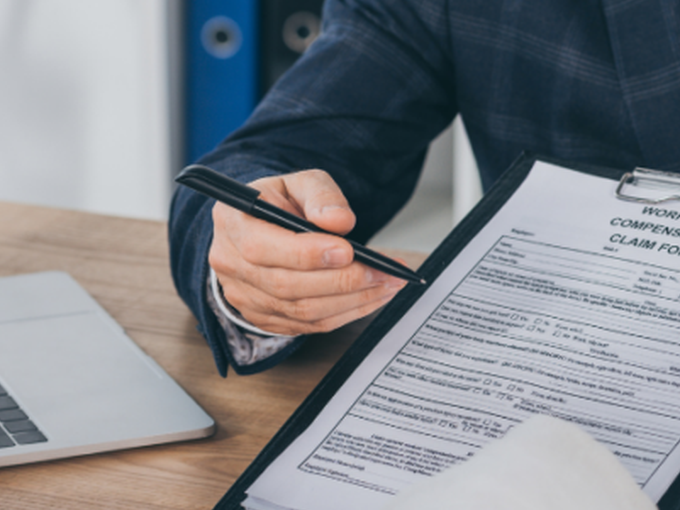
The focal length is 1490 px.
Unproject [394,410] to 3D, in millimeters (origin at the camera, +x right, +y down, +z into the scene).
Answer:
(33, 95, 913)

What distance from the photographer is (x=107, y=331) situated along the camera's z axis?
116 centimetres

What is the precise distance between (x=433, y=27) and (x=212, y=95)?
958 millimetres

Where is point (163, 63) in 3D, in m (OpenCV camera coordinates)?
(-0.27, -0.30, 2.30)

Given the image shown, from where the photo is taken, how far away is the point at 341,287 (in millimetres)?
1031

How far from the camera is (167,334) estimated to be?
1.17 m

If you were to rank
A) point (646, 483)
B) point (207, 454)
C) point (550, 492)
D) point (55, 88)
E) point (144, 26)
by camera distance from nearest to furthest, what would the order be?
point (550, 492)
point (646, 483)
point (207, 454)
point (144, 26)
point (55, 88)

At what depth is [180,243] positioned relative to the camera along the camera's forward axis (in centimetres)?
118

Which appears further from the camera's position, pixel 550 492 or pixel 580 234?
pixel 580 234

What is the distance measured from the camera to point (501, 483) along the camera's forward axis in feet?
2.23

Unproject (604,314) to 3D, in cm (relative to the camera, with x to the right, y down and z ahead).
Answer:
(17, 4, 94)

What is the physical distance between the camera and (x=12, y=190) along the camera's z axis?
3148 millimetres

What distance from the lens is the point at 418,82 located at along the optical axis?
1.42m

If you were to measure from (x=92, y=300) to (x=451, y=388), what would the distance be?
409 mm

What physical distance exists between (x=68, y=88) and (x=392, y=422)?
2.24 metres

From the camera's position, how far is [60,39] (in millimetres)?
2981

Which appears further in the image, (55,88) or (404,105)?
(55,88)

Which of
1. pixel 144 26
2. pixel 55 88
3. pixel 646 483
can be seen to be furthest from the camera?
pixel 55 88

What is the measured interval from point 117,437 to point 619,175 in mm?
388

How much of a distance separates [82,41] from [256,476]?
86.7 inches

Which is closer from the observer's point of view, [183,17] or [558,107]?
[558,107]

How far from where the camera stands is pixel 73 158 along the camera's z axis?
3.09 metres

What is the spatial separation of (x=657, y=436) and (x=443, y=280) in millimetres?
204
